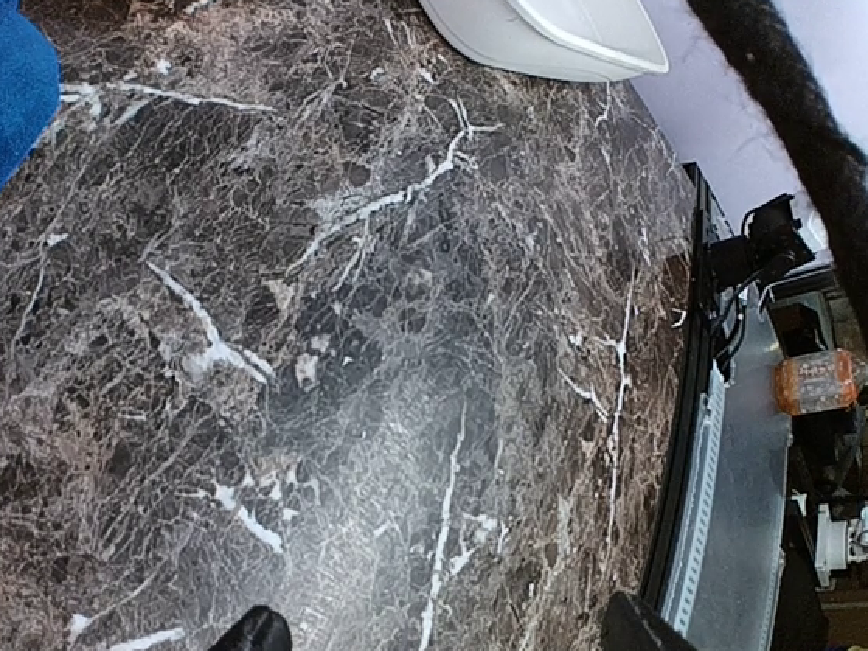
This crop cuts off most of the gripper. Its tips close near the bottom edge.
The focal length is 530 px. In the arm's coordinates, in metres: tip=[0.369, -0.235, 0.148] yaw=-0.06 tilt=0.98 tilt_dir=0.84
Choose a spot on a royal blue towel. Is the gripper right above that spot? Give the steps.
Royal blue towel: at (5, 128)
Going straight down, the gripper lands at: (220, 560)
Error right in the picture ≈ -0.113 m
Error up in the picture ≈ 0.140 m
Picture right, in the arm's axes = (cos(yaw), sin(yaw)) = (cos(-0.06), sin(-0.06)) = (0.998, -0.060)
Picture up, in the arm's axes = (-sin(yaw), cos(yaw)) = (0.060, 0.998)
Move = error right × picture right + error up × picture up = -0.113 × (0.998, -0.060) + 0.140 × (0.060, 0.998) = (-0.104, 0.147) m
Target = tip + move = (0.369, -0.235) + (-0.104, 0.147) = (0.265, -0.088) m
Distance to move = √((-0.104)² + 0.147²) = 0.180 m
Lined up (within 0.02 m)? 0.180 ≥ 0.02, so no
